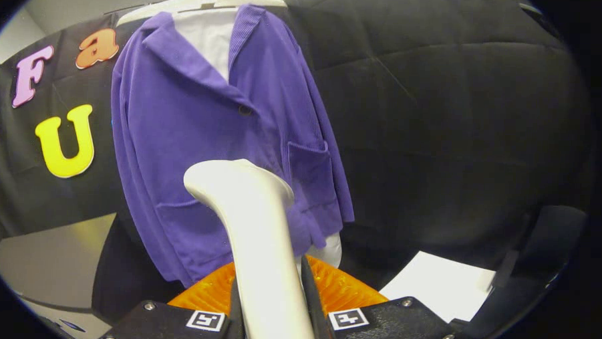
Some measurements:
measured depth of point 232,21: 12.1 inches.
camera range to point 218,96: 11.8 inches.
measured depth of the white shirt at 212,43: 11.8 inches.
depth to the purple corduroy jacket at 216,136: 12.1 inches.
